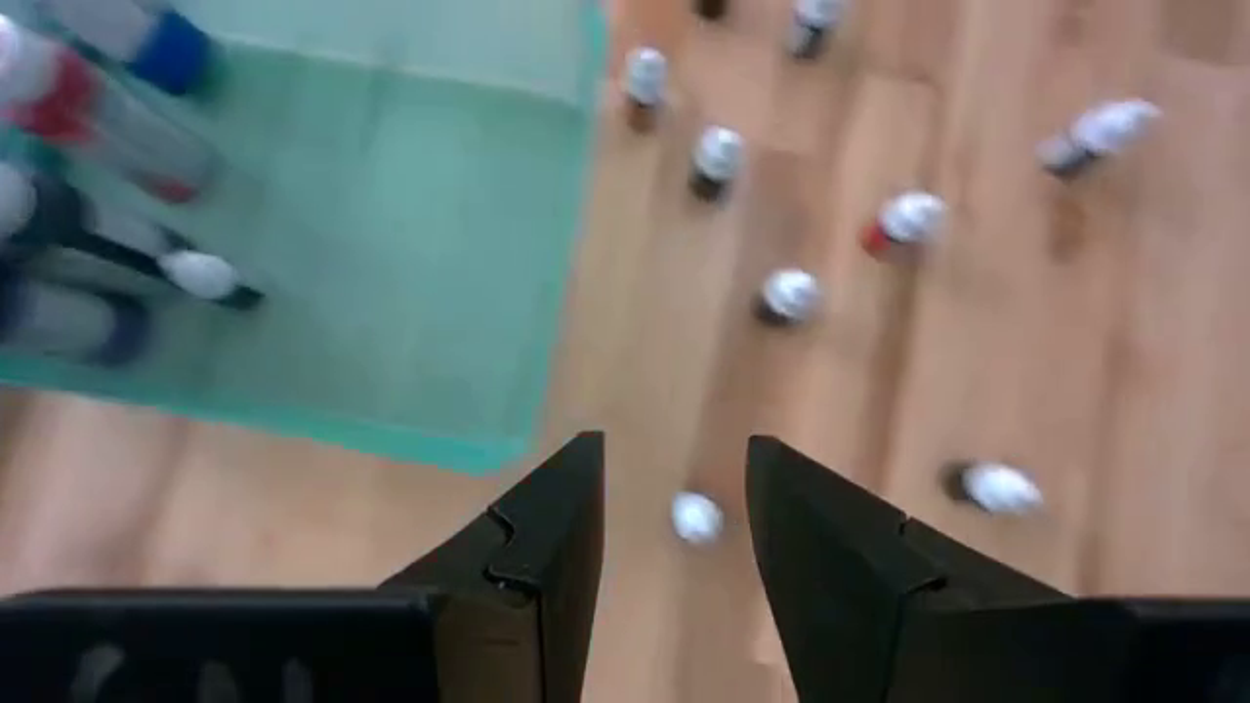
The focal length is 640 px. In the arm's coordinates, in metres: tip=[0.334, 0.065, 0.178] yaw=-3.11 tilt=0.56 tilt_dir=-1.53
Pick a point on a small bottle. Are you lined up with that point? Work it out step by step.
Small bottle: pixel (1108, 127)
Spot straight below the gripper: (656, 487)
Gap right in the picture ≈ 0.194 m
Gap up in the picture ≈ 0.149 m
Picture right, in the arm's axes = (cos(yaw), sin(yaw)) = (cos(-3.11), sin(-3.11)) = (-1.000, -0.032)
Picture up, in the arm's axes = (-sin(yaw), cos(yaw)) = (0.032, -1.000)
Move = gap right × picture right + gap up × picture up = 0.194 × (-1.000, -0.032) + 0.149 × (0.032, -1.000) = (-0.189, -0.155) m
Goal = tip + move = (0.334, 0.065) + (-0.189, -0.155) = (0.145, -0.090) m
Distance to move = √((-0.189)² + (-0.155)²) = 0.244 m
Lined up (within 0.02 m)? 0.244 ≥ 0.02, so no
